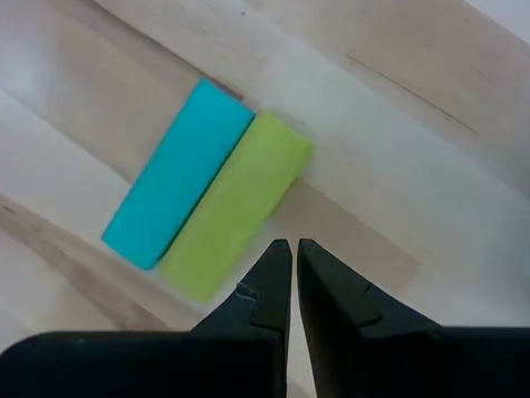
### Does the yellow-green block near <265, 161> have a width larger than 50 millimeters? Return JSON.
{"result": false}

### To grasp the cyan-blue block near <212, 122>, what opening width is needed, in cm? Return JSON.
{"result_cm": 2.5}

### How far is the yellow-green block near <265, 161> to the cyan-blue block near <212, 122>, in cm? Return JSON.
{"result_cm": 2.5}

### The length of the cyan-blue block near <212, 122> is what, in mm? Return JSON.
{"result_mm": 76}

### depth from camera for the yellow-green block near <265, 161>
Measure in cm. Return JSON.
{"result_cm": 13.4}

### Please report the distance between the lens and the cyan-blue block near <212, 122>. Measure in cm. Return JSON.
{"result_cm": 13.5}

